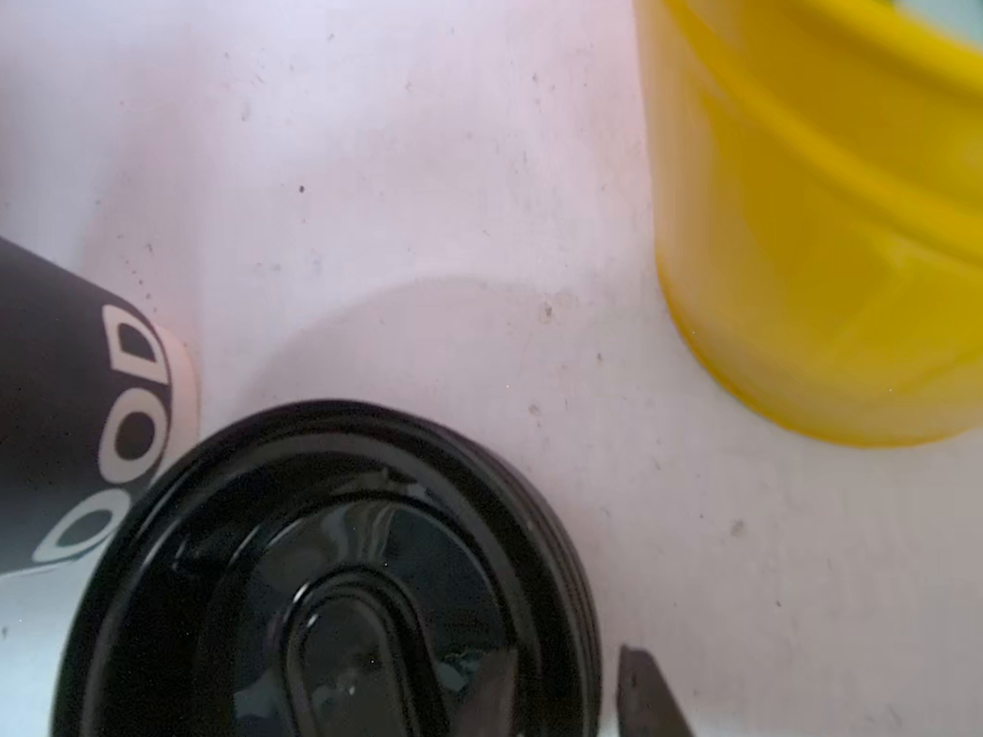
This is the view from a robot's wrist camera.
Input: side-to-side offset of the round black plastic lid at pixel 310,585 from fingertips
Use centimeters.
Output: The off-center distance of the round black plastic lid at pixel 310,585 from the gripper centerline is 5.1 cm to the left.
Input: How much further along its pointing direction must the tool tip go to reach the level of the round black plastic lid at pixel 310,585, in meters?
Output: In the pointing direction, the distance still to close between the jaws and the round black plastic lid at pixel 310,585 is 0.026 m.
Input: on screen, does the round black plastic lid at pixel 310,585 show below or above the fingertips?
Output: In the shot, the round black plastic lid at pixel 310,585 is above the fingertips.
